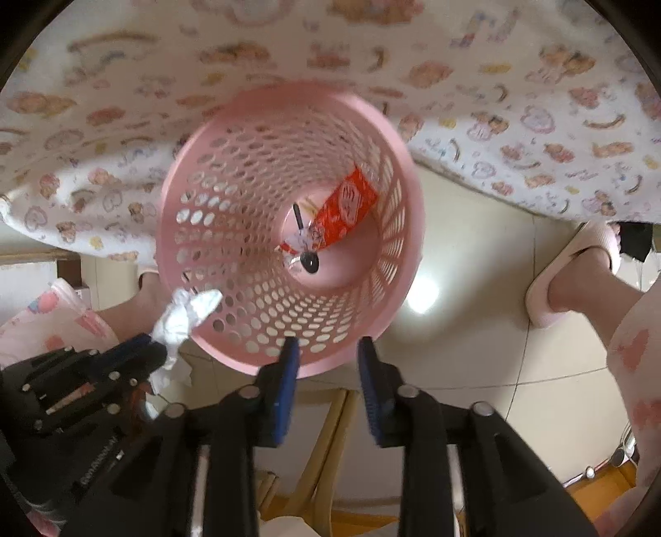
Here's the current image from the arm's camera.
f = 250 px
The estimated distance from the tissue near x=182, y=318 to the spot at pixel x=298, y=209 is 28 centimetres.
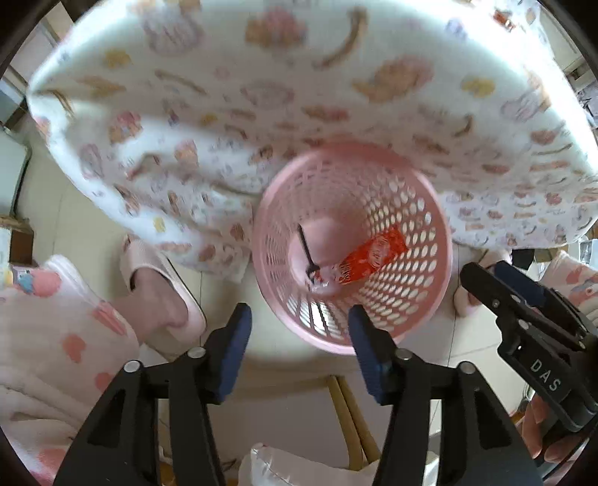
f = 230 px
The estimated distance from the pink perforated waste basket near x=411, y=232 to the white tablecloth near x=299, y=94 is 27 centimetres.
